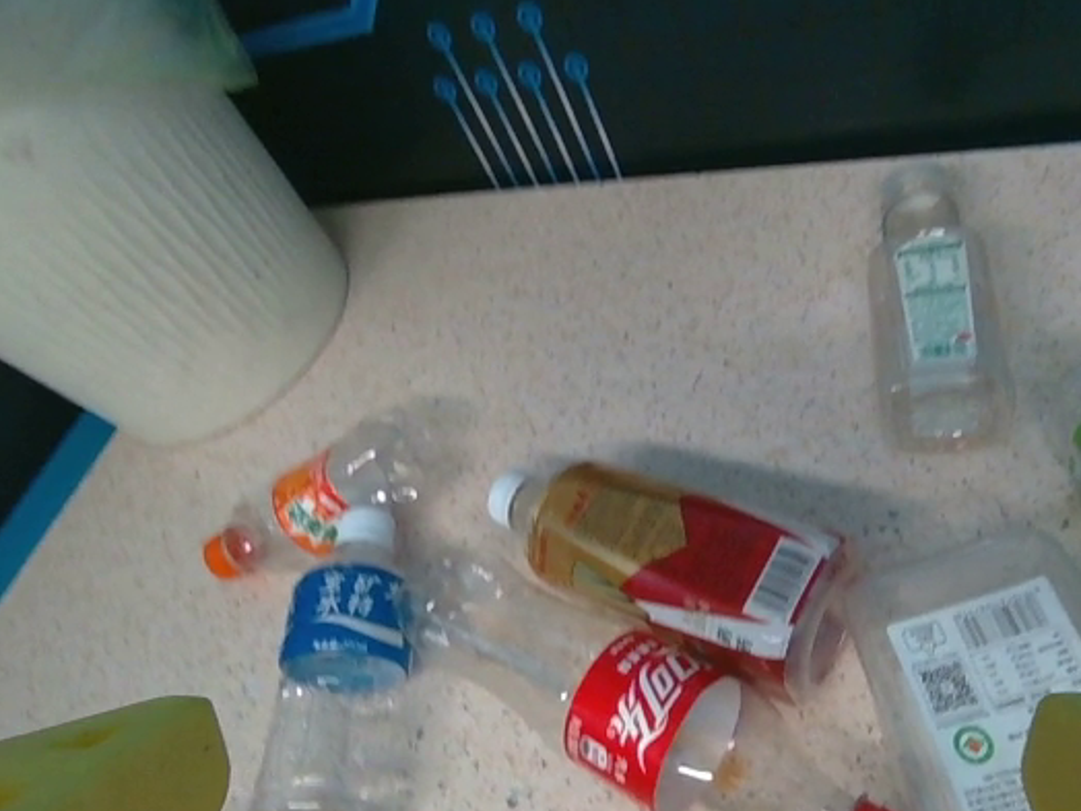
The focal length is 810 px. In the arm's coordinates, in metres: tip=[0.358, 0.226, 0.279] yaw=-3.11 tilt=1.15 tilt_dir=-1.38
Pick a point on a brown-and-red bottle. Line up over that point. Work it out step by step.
Brown-and-red bottle: pixel (659, 556)
Where the gripper would land: below the picture
Gap right in the picture ≈ -0.051 m
Gap up in the picture ≈ 0.138 m
Picture right, in the arm's axes = (cos(yaw), sin(yaw)) = (cos(-3.11), sin(-3.11)) = (-1.000, -0.032)
Picture up, in the arm's axes = (-sin(yaw), cos(yaw)) = (0.032, -1.000)
Move = gap right × picture right + gap up × picture up = -0.051 × (-1.000, -0.032) + 0.138 × (0.032, -1.000) = (0.055, -0.136) m
Target = tip + move = (0.358, 0.226) + (0.055, -0.136) = (0.413, 0.090) m
Length of the move = √(0.055² + (-0.136)²) = 0.147 m
Lined up before moving (within 0.02 m)? 0.147 ≥ 0.02, so no
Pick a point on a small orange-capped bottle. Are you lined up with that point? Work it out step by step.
Small orange-capped bottle: pixel (320, 502)
Where the gripper would land: below the picture
Gap right in the picture ≈ -0.247 m
Gap up in the picture ≈ 0.217 m
Picture right, in the arm's axes = (cos(yaw), sin(yaw)) = (cos(-3.11), sin(-3.11)) = (-1.000, -0.032)
Picture up, in the arm's axes = (-sin(yaw), cos(yaw)) = (0.032, -1.000)
Move = gap right × picture right + gap up × picture up = -0.247 × (-1.000, -0.032) + 0.217 × (0.032, -1.000) = (0.254, -0.209) m
Target = tip + move = (0.358, 0.226) + (0.254, -0.209) = (0.612, 0.017) m
Length of the move = √(0.254² + (-0.209)²) = 0.329 m
Lined up (within 0.02 m)? 0.329 ≥ 0.02, so no
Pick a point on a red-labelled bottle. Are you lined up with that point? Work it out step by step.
Red-labelled bottle: pixel (659, 727)
Where the gripper would land: below the picture
Gap right in the picture ≈ -0.056 m
Gap up in the picture ≈ 0.069 m
Picture right, in the arm's axes = (cos(yaw), sin(yaw)) = (cos(-3.11), sin(-3.11)) = (-1.000, -0.032)
Picture up, in the arm's axes = (-sin(yaw), cos(yaw)) = (0.032, -1.000)
Move = gap right × picture right + gap up × picture up = -0.056 × (-1.000, -0.032) + 0.069 × (0.032, -1.000) = (0.058, -0.067) m
Target = tip + move = (0.358, 0.226) + (0.058, -0.067) = (0.416, 0.159) m
Length of the move = √(0.058² + (-0.067)²) = 0.089 m
Lined up (within 0.02 m)? 0.089 ≥ 0.02, so no
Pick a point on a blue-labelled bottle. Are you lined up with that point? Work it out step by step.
Blue-labelled bottle: pixel (343, 626)
Where the gripper would land: below the picture
Gap right in the picture ≈ -0.209 m
Gap up in the picture ≈ 0.135 m
Picture right, in the arm's axes = (cos(yaw), sin(yaw)) = (cos(-3.11), sin(-3.11)) = (-1.000, -0.032)
Picture up, in the arm's axes = (-sin(yaw), cos(yaw)) = (0.032, -1.000)
Move = gap right × picture right + gap up × picture up = -0.209 × (-1.000, -0.032) + 0.135 × (0.032, -1.000) = (0.213, -0.128) m
Target = tip + move = (0.358, 0.226) + (0.213, -0.128) = (0.571, 0.098) m
Length of the move = √(0.213² + (-0.128)²) = 0.249 m
Lined up (within 0.02 m)? 0.249 ≥ 0.02, so no
